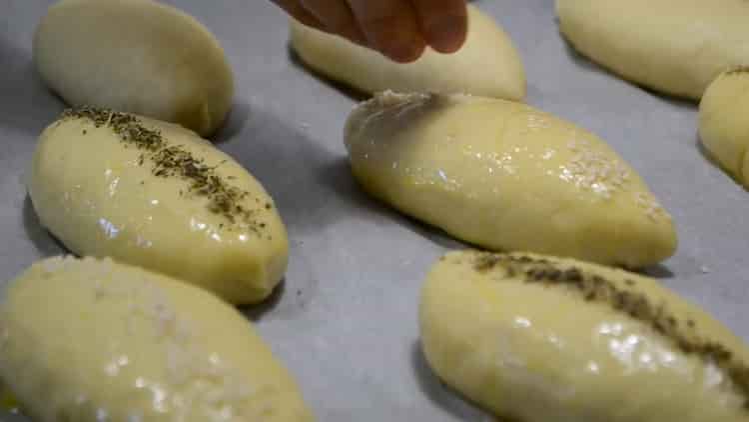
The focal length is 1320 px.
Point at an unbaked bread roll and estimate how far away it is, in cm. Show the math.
Position in the image: (507, 177)
Opposite edges: (349, 126), (675, 234)
Size in the image = √((675 − 349)² + (234 − 126)²) = 343 px
Actual size ≈ 10.0 cm
Depth = focal length × actual size ÷ size in the image = 1320 × 10.0 ÷ 343 = 38.5 cm
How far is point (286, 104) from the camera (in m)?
0.454
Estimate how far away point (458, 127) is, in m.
0.396
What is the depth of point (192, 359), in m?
0.314
